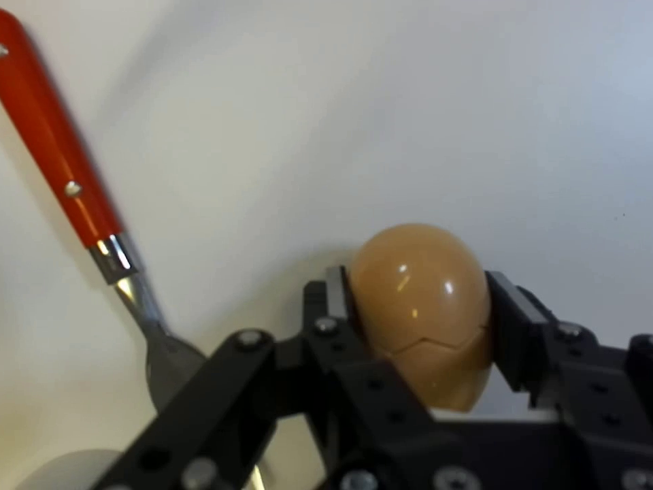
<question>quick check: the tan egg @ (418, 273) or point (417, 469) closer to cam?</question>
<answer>point (417, 469)</answer>
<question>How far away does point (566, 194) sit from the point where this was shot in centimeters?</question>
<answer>18.0</answer>
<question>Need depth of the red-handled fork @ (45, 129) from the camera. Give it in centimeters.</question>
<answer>16.9</answer>
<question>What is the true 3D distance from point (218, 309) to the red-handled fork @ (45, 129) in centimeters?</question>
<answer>8.6</answer>
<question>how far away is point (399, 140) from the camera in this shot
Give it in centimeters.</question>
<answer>17.9</answer>
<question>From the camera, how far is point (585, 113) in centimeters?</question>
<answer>17.7</answer>
